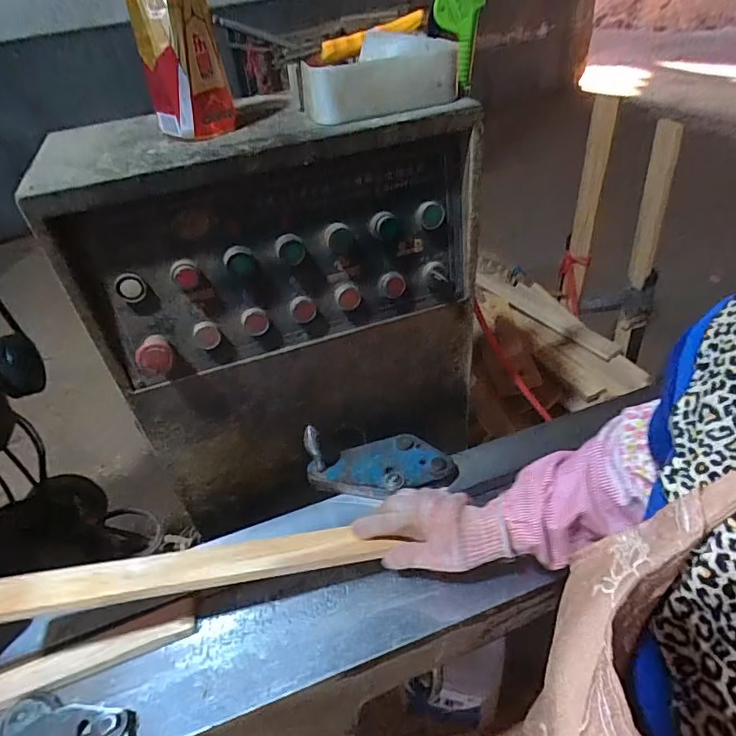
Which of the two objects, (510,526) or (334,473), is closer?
(510,526)

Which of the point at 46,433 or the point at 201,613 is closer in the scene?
the point at 201,613

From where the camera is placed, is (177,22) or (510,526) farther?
(510,526)

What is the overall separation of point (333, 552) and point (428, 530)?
0.362ft

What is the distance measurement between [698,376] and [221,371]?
0.48 metres

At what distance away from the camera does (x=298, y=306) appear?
1.926ft

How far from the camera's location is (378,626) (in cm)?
56.7

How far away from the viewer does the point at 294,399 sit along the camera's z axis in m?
0.67

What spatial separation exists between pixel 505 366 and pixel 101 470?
1537 mm

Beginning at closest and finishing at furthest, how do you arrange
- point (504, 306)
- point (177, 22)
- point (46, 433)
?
point (177, 22) → point (504, 306) → point (46, 433)

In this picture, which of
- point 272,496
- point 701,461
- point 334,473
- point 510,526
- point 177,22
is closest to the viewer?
point 701,461

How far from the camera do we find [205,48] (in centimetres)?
47.2

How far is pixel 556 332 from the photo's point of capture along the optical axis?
1.27 m

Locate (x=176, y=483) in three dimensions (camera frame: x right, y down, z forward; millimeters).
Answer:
(-255, 153, 677)

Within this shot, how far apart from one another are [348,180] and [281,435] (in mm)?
348

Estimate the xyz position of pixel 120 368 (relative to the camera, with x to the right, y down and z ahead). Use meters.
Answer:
(-0.270, 0.001, 0.555)

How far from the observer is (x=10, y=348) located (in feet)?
2.62

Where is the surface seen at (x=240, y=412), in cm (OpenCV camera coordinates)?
(-16.3, 5.7, 64.8)

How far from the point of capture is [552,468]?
539 mm

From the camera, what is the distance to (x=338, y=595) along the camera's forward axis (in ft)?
1.97

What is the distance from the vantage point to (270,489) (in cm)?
74.7

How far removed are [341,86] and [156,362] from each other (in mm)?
330

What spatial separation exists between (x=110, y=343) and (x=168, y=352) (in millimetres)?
61
